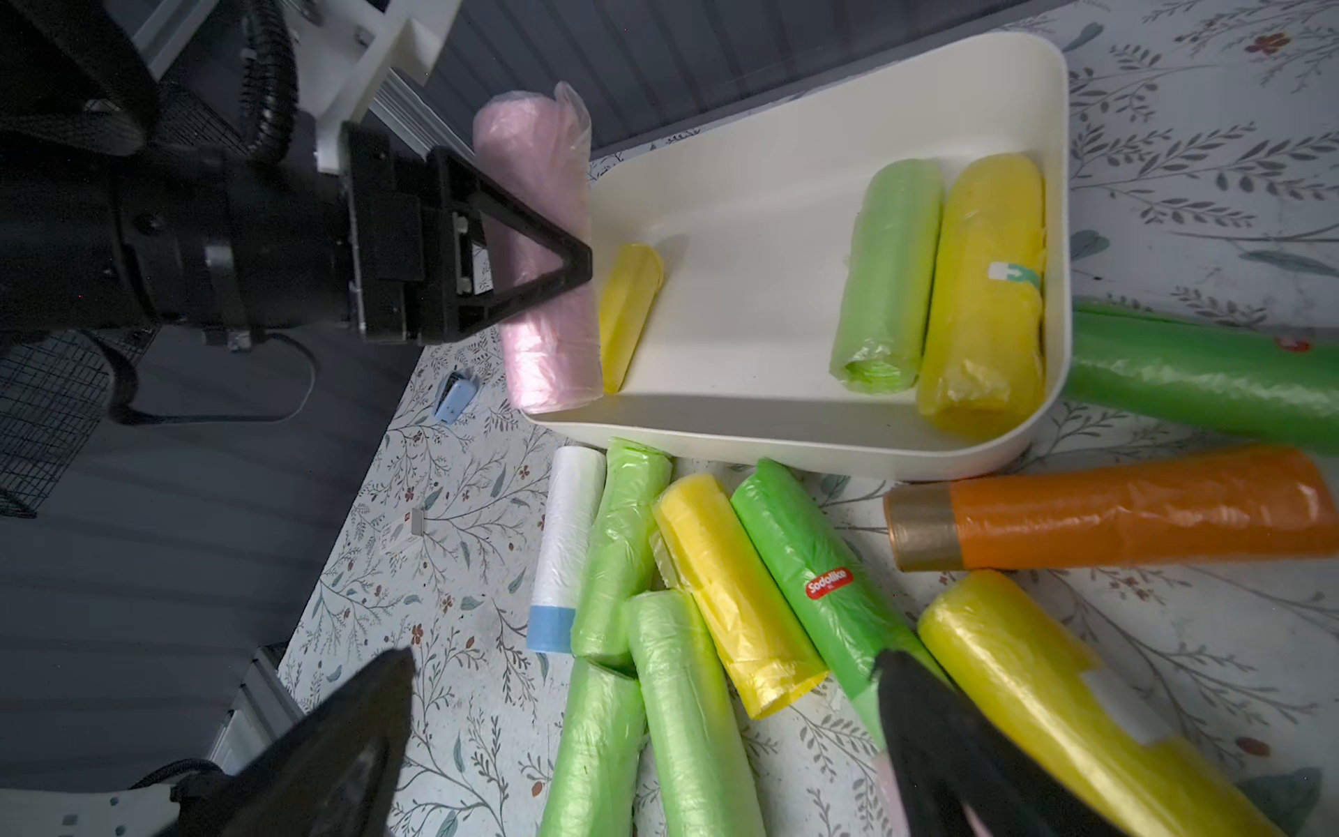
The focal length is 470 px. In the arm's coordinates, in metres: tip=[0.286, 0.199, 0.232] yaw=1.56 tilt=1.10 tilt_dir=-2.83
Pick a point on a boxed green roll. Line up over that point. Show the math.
Boxed green roll: pixel (853, 623)
Where the gripper would land: (850, 703)
Gap right in the picture ≈ 0.010 m
Gap up in the picture ≈ 0.032 m
Picture right, in the arm's axes = (cos(yaw), sin(yaw)) = (cos(1.56), sin(1.56)) = (0.011, 1.000)
Picture up, in the arm's axes = (-sin(yaw), cos(yaw)) = (-1.000, 0.011)
Move = gap right · picture right + gap up · picture up = 0.010 · (0.011, 1.000) + 0.032 · (-1.000, 0.011) = (-0.032, 0.010) m
Goal = tip + move = (0.286, 0.199) + (-0.032, 0.010) = (0.254, 0.209) m
Distance to move = √((-0.032)² + 0.010²) = 0.034 m
Lined up already (within 0.02 m)? 0.034 ≥ 0.02, so no
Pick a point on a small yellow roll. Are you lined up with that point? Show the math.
Small yellow roll: pixel (639, 268)
Where the gripper would land: (850, 703)
Gap right in the picture ≈ -0.114 m
Gap up in the picture ≈ 0.319 m
Picture right, in the arm's axes = (cos(yaw), sin(yaw)) = (cos(1.56), sin(1.56)) = (0.011, 1.000)
Picture up, in the arm's axes = (-sin(yaw), cos(yaw)) = (-1.000, 0.011)
Move = gap right · picture right + gap up · picture up = -0.114 · (0.011, 1.000) + 0.319 · (-1.000, 0.011) = (-0.320, -0.110) m
Goal = tip + move = (0.286, 0.199) + (-0.320, -0.110) = (-0.034, 0.089) m
Distance to move = √((-0.320)² + (-0.110)²) = 0.338 m
Lined up (within 0.02 m)? 0.338 ≥ 0.02, so no
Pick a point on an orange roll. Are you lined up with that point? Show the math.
Orange roll: pixel (1160, 510)
Where the gripper would land: (850, 703)
Gap right in the picture ≈ 0.136 m
Gap up in the picture ≈ 0.063 m
Picture right, in the arm's axes = (cos(yaw), sin(yaw)) = (cos(1.56), sin(1.56)) = (0.011, 1.000)
Picture up, in the arm's axes = (-sin(yaw), cos(yaw)) = (-1.000, 0.011)
Move = gap right · picture right + gap up · picture up = 0.136 · (0.011, 1.000) + 0.063 · (-1.000, 0.011) = (-0.062, 0.137) m
Goal = tip + move = (0.286, 0.199) + (-0.062, 0.137) = (0.224, 0.336) m
Distance to move = √((-0.062)² + 0.137²) = 0.150 m
Lined up (within 0.02 m)? 0.150 ≥ 0.02, so no
